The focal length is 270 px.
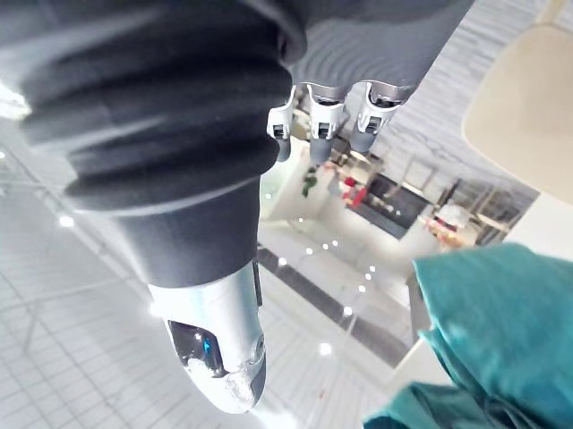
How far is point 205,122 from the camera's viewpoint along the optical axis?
0.162 feet

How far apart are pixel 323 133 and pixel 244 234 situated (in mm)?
115

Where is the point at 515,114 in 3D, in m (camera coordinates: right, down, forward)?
(0.390, -0.181, 0.443)

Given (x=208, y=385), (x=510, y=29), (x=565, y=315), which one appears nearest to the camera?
(x=208, y=385)

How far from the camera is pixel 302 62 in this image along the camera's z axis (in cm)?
7.4

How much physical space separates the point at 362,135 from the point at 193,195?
15.6 cm

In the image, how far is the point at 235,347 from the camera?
0.08 m

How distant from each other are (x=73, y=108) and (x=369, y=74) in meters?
0.07

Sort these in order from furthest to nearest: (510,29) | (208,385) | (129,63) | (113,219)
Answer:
(510,29)
(208,385)
(113,219)
(129,63)

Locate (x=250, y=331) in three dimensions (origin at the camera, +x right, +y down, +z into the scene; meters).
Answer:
(-0.009, 0.034, 0.085)

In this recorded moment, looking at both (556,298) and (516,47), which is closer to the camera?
(556,298)

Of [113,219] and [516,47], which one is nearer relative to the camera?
[113,219]

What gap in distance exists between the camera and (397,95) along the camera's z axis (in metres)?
0.11

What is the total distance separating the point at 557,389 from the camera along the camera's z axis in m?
0.14

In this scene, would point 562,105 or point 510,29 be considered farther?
point 510,29

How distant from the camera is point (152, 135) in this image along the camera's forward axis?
0.05m

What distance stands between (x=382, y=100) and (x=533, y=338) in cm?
17.0

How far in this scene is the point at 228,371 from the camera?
8.5cm

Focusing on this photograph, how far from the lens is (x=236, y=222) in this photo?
0.07 m

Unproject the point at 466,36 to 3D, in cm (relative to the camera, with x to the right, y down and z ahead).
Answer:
(92.9, -93.7, 133.5)

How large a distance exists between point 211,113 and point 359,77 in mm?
54

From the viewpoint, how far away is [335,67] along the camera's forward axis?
7.6cm

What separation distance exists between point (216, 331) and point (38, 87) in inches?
2.64
